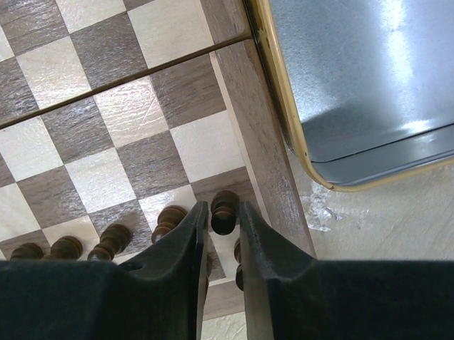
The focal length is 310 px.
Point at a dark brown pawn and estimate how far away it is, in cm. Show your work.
Pixel: (115, 239)
Opposite edges: (100, 238), (120, 252)
Size in the image = √((120 - 100)² + (252 - 238)²) = 24 px
Actual size ≈ 1.3 cm
Depth = focal length × actual size / size in the image = 310 × 1.3 / 24 = 16.8 cm
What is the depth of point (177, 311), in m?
0.073
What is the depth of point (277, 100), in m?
0.153
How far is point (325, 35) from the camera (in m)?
0.161
